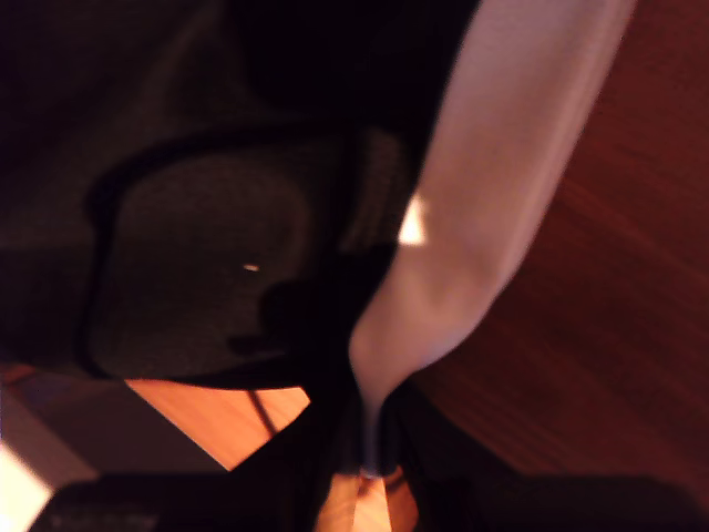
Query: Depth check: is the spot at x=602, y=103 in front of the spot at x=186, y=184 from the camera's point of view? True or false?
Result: True
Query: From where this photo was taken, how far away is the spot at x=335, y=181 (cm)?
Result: Around 11.1cm.
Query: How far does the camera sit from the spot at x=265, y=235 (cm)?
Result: Maybe 12.2cm.
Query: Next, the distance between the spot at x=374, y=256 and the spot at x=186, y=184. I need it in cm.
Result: 5.1cm
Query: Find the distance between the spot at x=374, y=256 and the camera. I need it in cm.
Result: That's 11.4cm.
